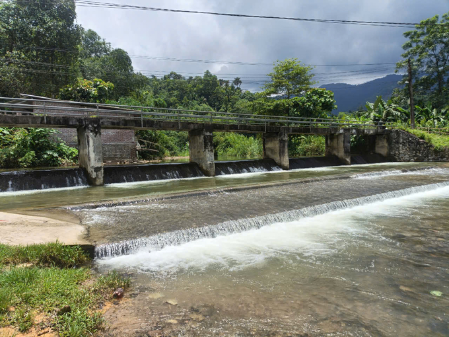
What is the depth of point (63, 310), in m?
2.824
